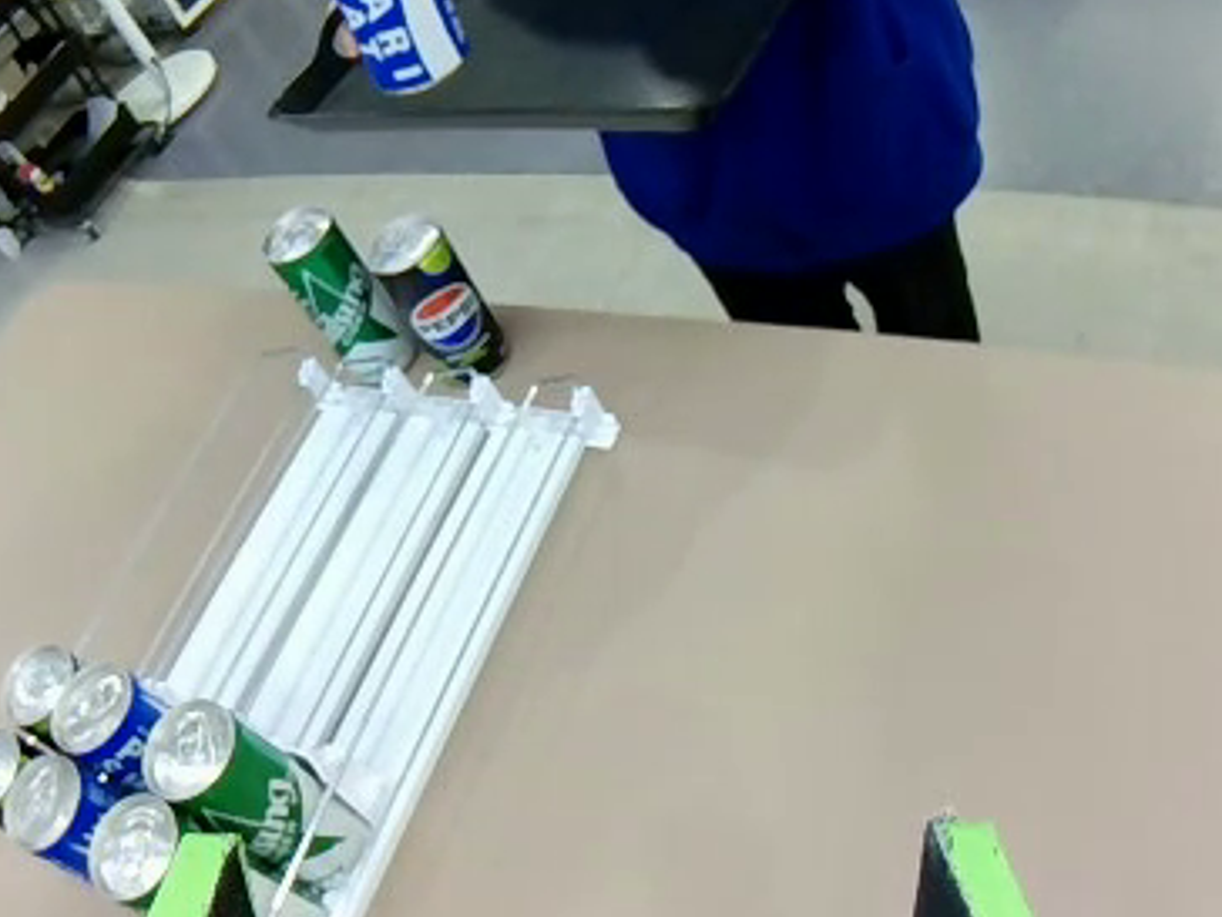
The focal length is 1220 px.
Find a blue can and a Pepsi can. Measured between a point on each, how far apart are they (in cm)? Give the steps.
Blue can: at (109, 710), depth ≈ 55.5 cm
Pepsi can: at (414, 256), depth ≈ 72.6 cm
Gap across the image ≈ 27.8 cm
Depth gap = 72.6 − 55.5 = 17.1 cm
Straight-line distance = √(gap across the image² + depth gap²) = √(27.8² + 17.1²) = 32.6 cm
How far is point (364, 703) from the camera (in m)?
0.681
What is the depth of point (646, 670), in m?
0.636
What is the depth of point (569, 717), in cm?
63.5
